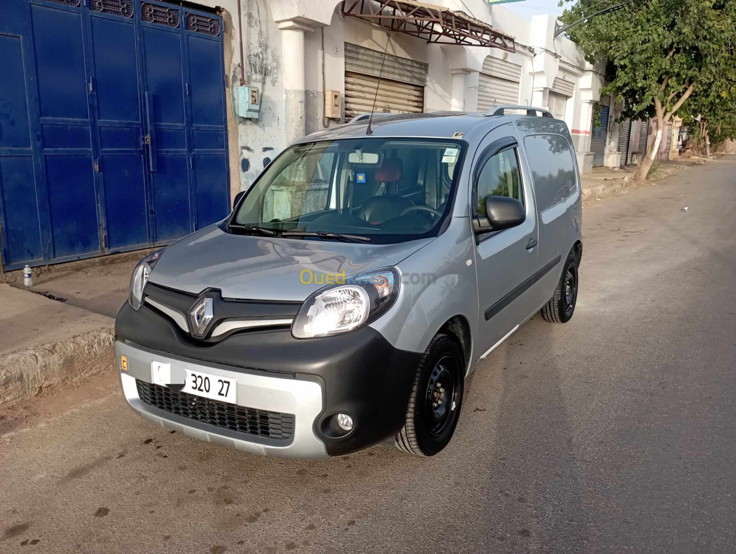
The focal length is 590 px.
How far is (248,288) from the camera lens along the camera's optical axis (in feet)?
8.70

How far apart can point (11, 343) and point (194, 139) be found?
169 inches

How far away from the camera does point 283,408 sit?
2.47m

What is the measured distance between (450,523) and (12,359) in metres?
2.92

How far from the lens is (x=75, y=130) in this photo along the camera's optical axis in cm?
634

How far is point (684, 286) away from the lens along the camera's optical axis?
6.61 m

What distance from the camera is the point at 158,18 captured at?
7113mm

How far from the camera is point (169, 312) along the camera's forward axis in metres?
2.81

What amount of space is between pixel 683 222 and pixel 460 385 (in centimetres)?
1025

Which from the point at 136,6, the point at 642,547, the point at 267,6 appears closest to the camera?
the point at 642,547

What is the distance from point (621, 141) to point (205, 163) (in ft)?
83.2

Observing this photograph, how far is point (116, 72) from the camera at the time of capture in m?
6.66

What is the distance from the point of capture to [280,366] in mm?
2451

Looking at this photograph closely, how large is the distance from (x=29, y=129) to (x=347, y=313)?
5.00 metres

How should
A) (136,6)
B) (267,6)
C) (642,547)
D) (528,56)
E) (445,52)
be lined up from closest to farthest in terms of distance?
(642,547) < (136,6) < (267,6) < (445,52) < (528,56)

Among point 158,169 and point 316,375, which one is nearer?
point 316,375

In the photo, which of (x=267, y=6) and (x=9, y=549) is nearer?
(x=9, y=549)

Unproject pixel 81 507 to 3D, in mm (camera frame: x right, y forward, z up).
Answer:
(-1301, 2695, -1048)

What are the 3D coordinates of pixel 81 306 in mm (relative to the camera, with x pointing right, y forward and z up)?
(-2547, 5277, -264)

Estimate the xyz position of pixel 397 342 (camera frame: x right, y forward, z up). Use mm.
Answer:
(129, 2613, -289)

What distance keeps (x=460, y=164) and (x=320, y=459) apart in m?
1.81

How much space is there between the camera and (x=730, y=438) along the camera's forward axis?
3.27 metres

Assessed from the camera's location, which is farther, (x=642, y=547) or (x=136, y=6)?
(x=136, y=6)
